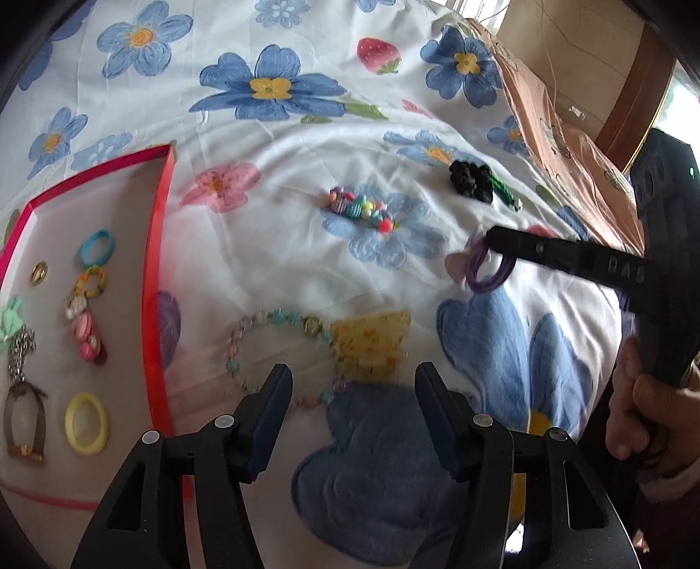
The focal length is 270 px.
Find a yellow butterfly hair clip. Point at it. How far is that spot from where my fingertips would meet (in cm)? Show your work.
Where the fingertips would meet: at (354, 370), depth: about 13.1 cm
Yellow butterfly hair clip: at (372, 344), depth: about 15.5 cm
Forward = object depth - fingertip depth = 15.5 - 13.1 = 2.4 cm
Right of the fingertips: about 1.1 cm
Down from the fingertips: about -0.9 cm
Straight-line distance = sqrt(forward^2 + right^2 + down^2) = sqrt(2.4^2 + 1.1^2 + (-0.9)^2) = 2.8 cm
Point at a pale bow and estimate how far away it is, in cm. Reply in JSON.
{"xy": [479, 267], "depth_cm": 15.2}
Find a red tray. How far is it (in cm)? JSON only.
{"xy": [155, 272], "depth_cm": 14.0}
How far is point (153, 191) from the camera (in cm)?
18.1
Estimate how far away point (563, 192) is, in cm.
54.3
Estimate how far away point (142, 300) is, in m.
0.11
